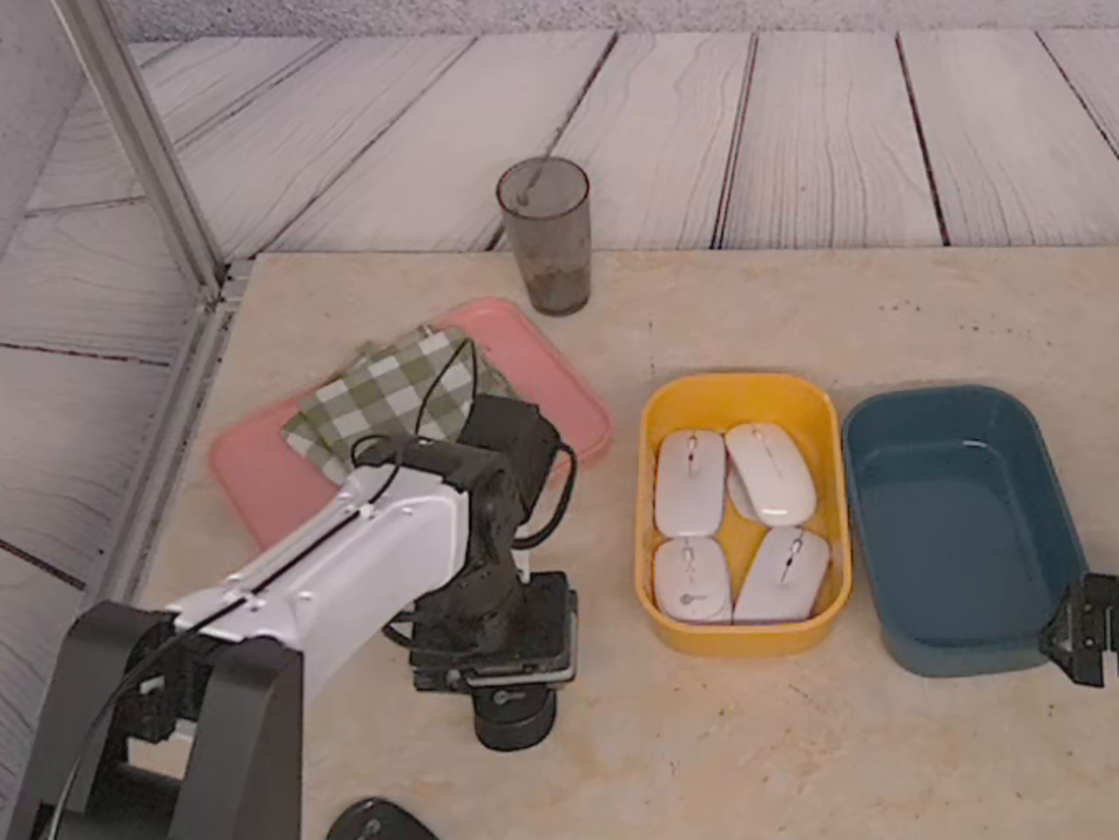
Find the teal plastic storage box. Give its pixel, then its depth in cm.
(955, 539), 117.2 cm
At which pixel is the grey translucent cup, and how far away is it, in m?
(547, 200), 1.180 m
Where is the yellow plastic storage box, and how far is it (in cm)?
(803, 408), 105.0 cm
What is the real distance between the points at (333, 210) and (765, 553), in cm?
56.7
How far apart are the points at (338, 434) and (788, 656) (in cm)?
43.8
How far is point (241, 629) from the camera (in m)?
0.500
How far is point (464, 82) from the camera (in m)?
1.117
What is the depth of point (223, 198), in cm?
121.9
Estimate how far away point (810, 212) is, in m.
1.233
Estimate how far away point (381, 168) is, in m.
1.191
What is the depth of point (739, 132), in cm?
116.3
